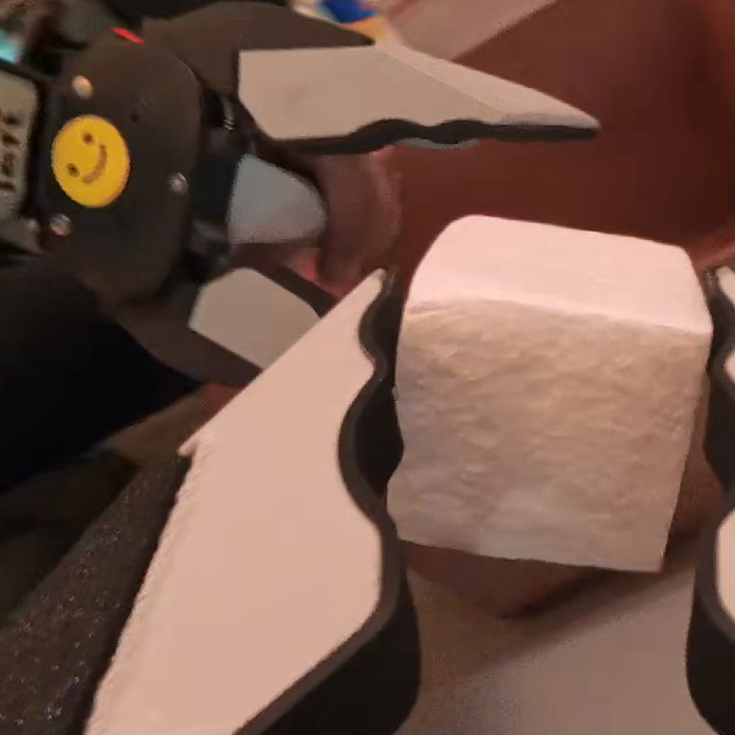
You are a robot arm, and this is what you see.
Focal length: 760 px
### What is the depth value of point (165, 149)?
236 millimetres

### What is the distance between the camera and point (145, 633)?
77 millimetres

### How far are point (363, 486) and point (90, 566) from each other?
28 millimetres

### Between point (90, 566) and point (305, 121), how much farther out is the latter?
136 millimetres

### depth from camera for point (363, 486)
91 millimetres

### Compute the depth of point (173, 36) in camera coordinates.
238 millimetres

